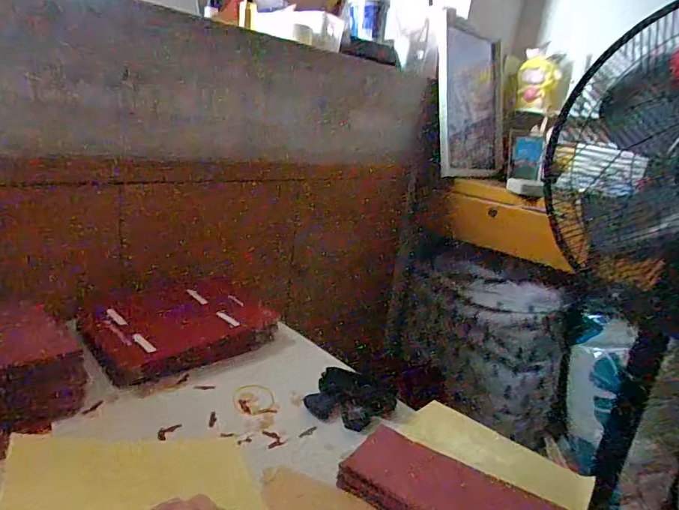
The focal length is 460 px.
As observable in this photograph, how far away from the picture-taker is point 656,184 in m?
0.668

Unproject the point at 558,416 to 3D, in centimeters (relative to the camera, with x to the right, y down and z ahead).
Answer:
(58.3, 43.0, 122.0)

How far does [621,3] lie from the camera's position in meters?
1.248

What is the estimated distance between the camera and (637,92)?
2.201ft

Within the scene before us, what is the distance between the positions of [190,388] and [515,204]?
887 millimetres

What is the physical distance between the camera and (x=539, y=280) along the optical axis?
3.688 ft

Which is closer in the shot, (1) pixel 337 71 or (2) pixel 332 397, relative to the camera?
(2) pixel 332 397

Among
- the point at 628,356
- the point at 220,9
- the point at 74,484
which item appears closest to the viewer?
the point at 74,484

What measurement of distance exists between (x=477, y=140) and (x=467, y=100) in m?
0.141

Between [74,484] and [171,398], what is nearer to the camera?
[74,484]

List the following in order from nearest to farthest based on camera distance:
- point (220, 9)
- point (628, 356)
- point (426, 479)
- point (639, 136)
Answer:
point (426, 479) → point (639, 136) → point (628, 356) → point (220, 9)

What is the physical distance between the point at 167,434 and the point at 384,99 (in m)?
1.007

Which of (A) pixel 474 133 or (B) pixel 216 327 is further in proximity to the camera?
(A) pixel 474 133

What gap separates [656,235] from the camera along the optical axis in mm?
686

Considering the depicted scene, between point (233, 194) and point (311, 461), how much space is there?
47.1 centimetres

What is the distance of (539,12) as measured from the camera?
4.796 feet

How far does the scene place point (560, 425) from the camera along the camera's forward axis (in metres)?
1.234

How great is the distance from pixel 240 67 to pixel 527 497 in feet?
2.706

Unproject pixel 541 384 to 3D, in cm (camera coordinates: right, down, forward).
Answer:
(54.1, 34.6, 122.8)

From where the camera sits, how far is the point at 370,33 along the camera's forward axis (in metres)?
1.202

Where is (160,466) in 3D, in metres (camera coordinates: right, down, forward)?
(-0.183, 0.216, 0.469)

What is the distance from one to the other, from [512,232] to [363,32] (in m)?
0.648

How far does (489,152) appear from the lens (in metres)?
1.461
